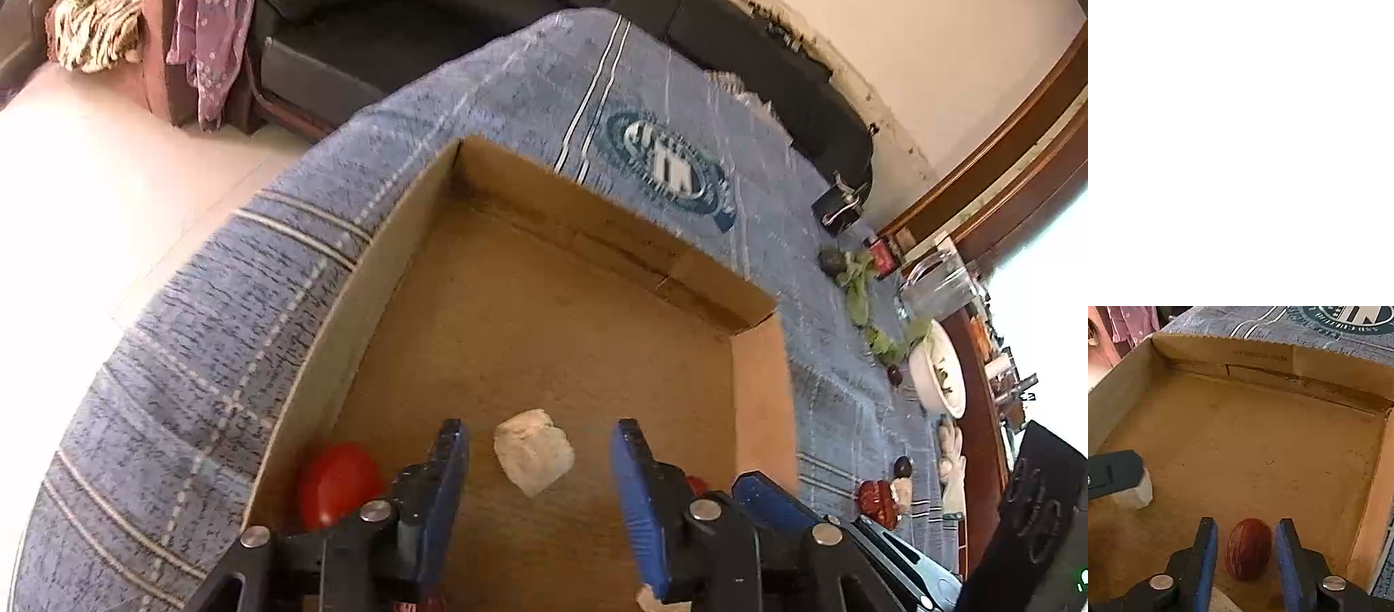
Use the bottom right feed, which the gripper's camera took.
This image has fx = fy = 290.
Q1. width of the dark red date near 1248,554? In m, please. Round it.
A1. 0.02

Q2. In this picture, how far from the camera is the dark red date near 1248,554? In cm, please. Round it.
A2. 13

